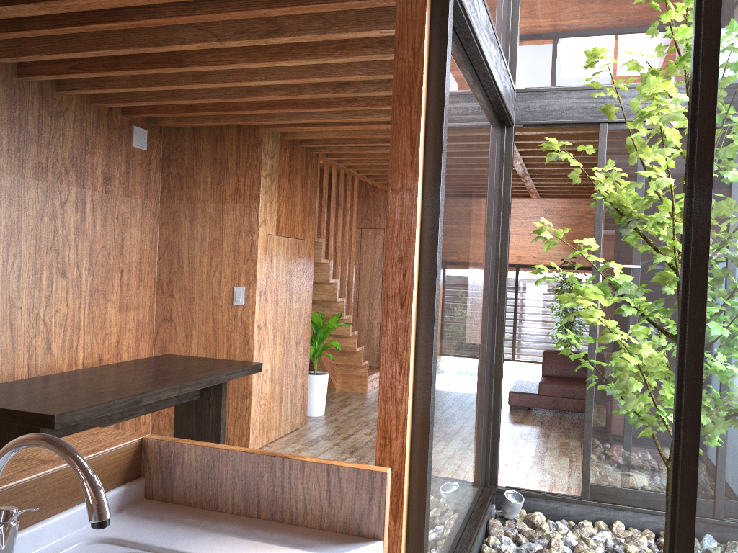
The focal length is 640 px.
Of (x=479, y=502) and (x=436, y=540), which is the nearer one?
(x=436, y=540)

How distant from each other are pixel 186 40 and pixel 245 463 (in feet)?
7.17

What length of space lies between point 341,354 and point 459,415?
392 cm

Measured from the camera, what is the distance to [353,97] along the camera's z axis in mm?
3798

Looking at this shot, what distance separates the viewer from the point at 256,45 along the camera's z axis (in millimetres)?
3058

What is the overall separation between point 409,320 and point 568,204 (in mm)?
7208

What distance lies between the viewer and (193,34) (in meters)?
2.84

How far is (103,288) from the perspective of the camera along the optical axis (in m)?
4.21

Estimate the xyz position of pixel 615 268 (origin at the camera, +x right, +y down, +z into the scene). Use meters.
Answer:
(1.17, -0.06, 3.17)

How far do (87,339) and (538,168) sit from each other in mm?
3845

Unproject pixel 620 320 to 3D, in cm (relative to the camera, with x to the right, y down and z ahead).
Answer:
(144, 24, 380)

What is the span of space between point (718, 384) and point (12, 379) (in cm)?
349

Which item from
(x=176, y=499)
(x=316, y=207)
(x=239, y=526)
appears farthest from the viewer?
(x=316, y=207)

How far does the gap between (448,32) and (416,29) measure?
11 centimetres

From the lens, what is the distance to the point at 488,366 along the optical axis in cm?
388

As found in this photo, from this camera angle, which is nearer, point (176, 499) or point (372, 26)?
point (176, 499)

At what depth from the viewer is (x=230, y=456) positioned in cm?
132

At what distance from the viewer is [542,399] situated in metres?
6.34

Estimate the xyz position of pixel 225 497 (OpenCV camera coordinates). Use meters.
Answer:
(-0.32, 0.45, 1.33)

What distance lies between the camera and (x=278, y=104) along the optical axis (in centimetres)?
395

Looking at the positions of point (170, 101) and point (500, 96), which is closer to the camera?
point (500, 96)

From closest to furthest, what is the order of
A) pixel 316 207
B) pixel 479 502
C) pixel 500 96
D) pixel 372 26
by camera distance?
1. pixel 372 26
2. pixel 500 96
3. pixel 479 502
4. pixel 316 207

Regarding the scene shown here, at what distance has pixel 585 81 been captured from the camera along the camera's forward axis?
386 centimetres
